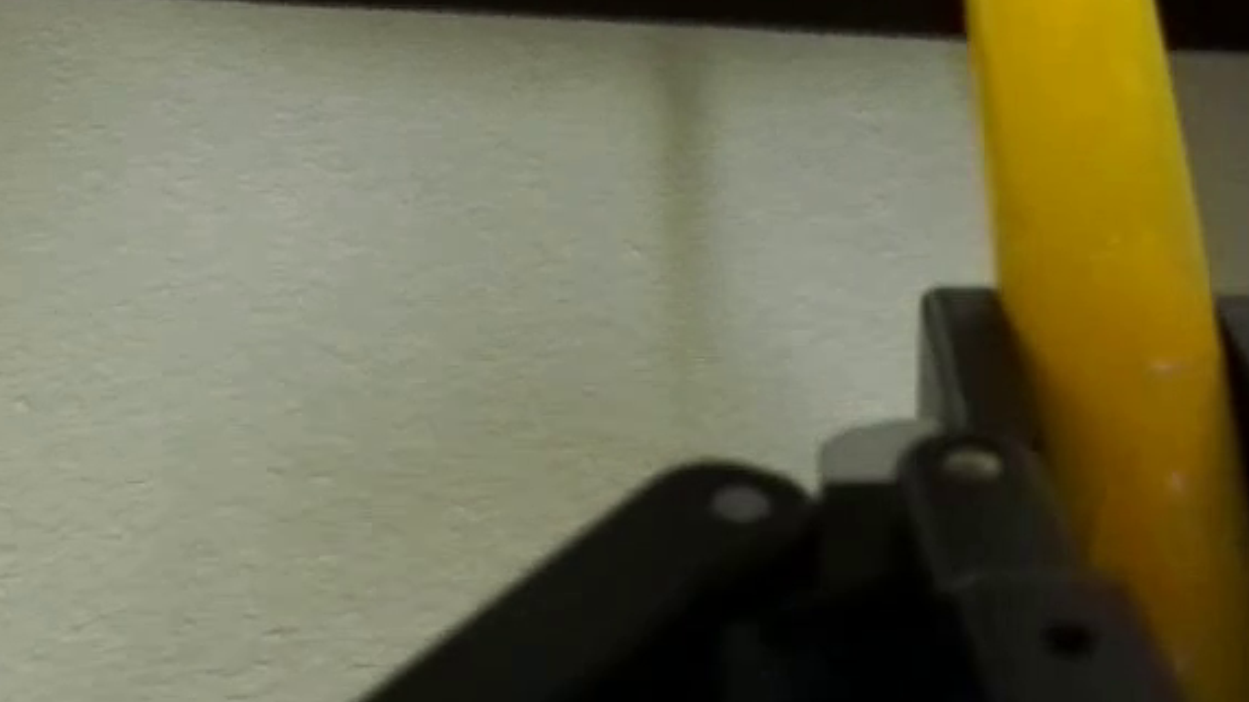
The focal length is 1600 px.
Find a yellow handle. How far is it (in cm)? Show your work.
Pixel: (1083, 149)
Endpoints: (980, 103), (1167, 67)
Size in pixels = sqrt((1167 - 980)^2 + (103 - 67)^2) = 190 px
True size ≈ 1.9 cm
Depth = focal length * true size / size in pixels = 1600 * 1.9 / 190 = 16.0 cm
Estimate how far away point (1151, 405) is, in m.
0.143
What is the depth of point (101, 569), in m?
0.586
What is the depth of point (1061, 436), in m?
0.144
